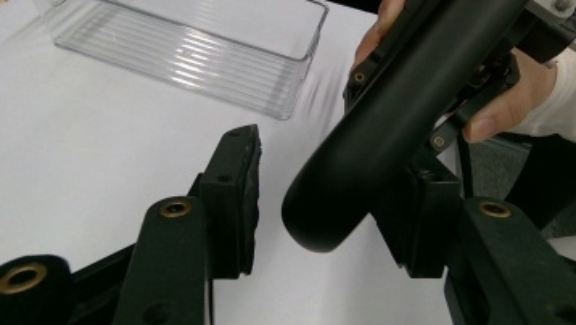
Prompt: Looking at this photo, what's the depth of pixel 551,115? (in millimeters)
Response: The camera is 256 millimetres from pixel 551,115.

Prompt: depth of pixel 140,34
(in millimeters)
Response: Depth: 371 millimetres.

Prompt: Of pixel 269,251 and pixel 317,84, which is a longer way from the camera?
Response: Pixel 317,84 is the farther one.

